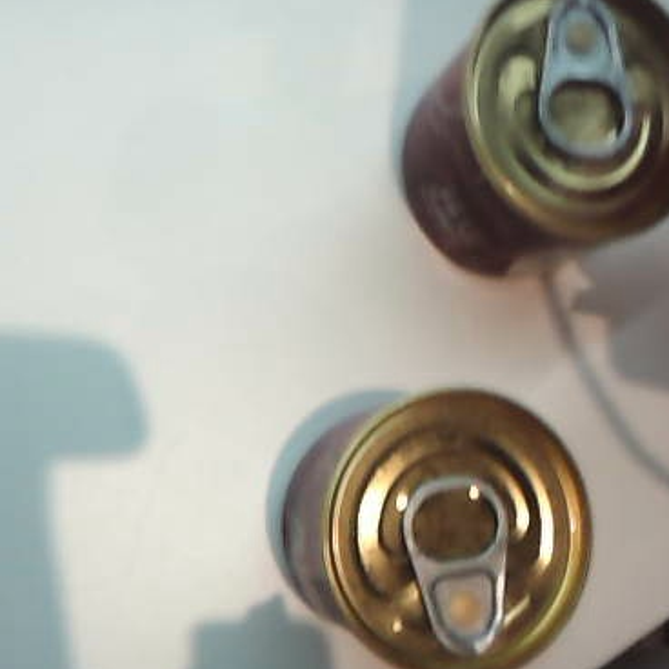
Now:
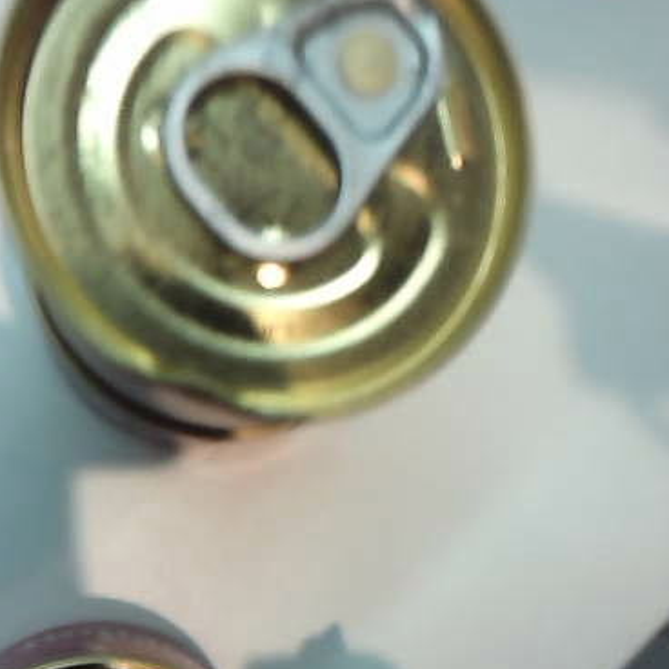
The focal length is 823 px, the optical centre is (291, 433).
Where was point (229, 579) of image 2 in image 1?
hidden
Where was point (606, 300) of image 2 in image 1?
out of view
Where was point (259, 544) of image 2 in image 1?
[535, 381]
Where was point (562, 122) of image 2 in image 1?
out of view
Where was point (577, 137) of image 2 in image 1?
out of view
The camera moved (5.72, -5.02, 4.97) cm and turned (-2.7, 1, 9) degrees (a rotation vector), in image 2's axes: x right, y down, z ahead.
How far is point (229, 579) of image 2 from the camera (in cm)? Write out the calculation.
In image 1: hidden, so can't triangulate
Estimated depth ≈ 14.6 cm
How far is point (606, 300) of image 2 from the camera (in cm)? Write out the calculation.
In image 1: out of view, so can't triangulate
Estimated depth ≈ 16.8 cm
